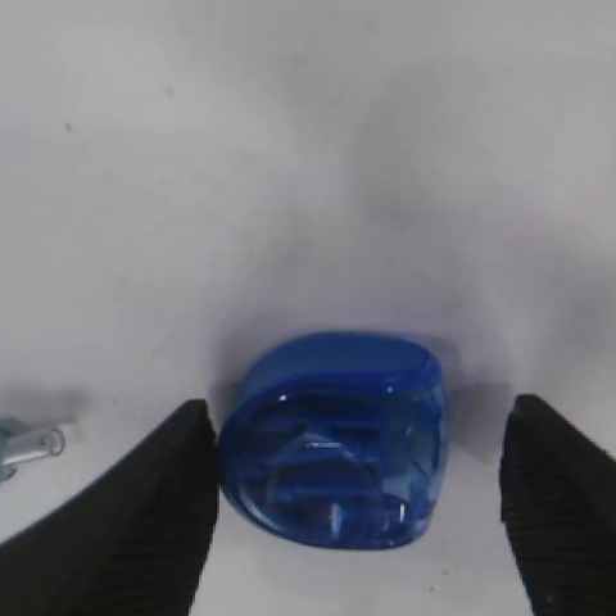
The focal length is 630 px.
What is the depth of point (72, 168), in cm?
11.0
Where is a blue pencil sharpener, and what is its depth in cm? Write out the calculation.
Pixel: (335, 440)
Opposite edges: (218, 440), (445, 440)
Size in the image = 445 - 218 = 227 px
Actual size ≈ 4.0 cm
Distance from the camera = focal length · actual size / size in the image = 630 · 4.0 / 227 = 11.1 cm
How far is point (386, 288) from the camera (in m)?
0.117
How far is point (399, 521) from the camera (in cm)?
11.5
